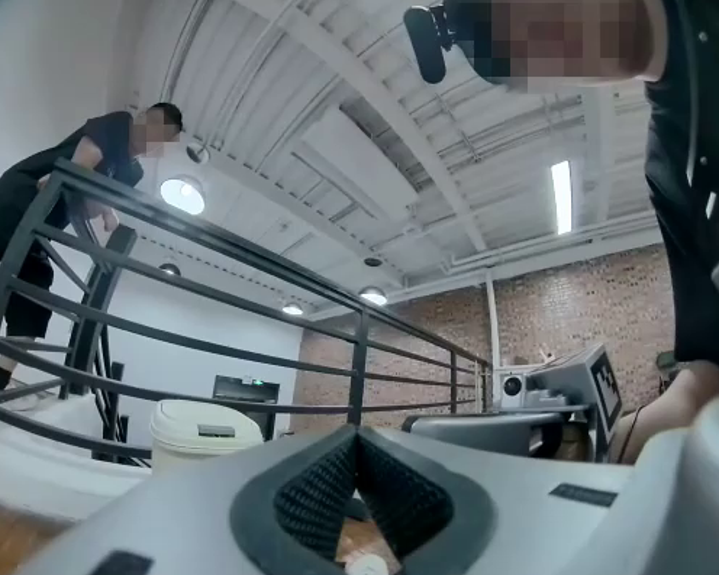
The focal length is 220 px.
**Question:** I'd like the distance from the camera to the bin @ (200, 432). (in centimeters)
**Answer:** 29 centimeters.

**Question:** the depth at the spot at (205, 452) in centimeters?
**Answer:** 27 centimeters.

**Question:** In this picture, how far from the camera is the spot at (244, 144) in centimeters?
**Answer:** 286 centimeters.

